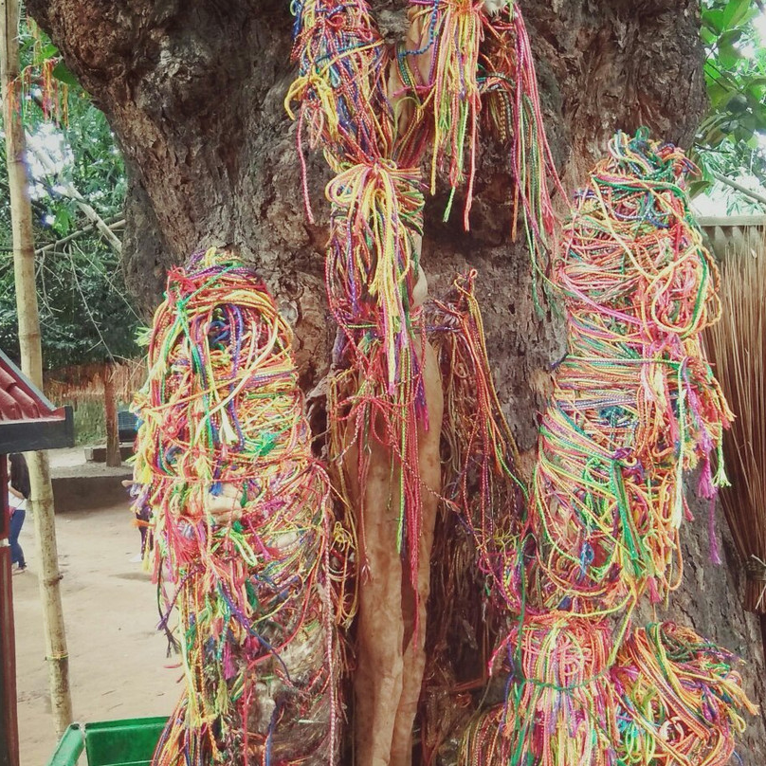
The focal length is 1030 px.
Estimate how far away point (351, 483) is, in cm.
171.4
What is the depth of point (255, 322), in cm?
166.1
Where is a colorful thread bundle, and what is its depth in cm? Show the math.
Pixel: (627, 387)
Opposite edges: (602, 612), (650, 141)
Apparent span = √((650 − 602)² + (612 − 141)²) = 473 px
Physical span ≈ 76.3 cm
Depth = focal length × physical span ÷ apparent span = 1030 × 76.3 ÷ 473 = 166.2 cm
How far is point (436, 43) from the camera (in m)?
1.600
